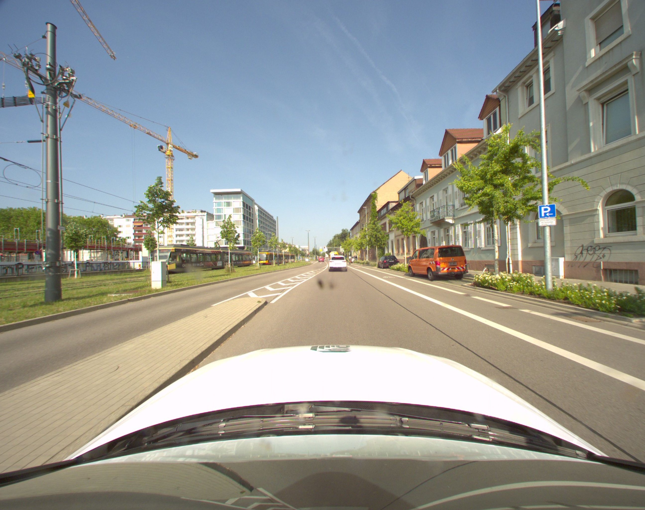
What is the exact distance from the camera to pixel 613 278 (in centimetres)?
938

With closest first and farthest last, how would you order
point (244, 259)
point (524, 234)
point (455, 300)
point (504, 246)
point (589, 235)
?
point (455, 300) → point (589, 235) → point (524, 234) → point (504, 246) → point (244, 259)

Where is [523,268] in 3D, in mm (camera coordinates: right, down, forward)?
(11070, 810, 13614)

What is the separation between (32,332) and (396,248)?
36349 mm

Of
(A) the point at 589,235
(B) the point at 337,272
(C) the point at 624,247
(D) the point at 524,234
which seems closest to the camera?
(C) the point at 624,247

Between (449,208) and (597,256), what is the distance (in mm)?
11915

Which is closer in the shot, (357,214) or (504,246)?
(504,246)

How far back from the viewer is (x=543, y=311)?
254 inches

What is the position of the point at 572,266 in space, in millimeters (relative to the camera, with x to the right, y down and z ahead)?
(10938, 545, 10745)

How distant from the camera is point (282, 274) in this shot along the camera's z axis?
2268cm

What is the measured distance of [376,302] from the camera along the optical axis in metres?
8.00

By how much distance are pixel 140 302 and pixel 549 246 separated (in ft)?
59.3

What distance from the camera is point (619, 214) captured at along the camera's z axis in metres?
10.6

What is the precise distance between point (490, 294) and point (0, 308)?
17.9 meters

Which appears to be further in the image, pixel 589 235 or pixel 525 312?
pixel 589 235

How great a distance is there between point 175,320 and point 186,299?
3.45 meters

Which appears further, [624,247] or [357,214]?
[357,214]

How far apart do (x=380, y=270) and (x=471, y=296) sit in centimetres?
1860

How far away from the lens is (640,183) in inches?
329

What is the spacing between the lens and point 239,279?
54.3 ft

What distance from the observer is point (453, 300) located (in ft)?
27.3

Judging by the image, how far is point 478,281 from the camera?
10.2 metres

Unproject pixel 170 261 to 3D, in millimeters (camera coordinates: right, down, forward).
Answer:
(-18411, 870, 28429)
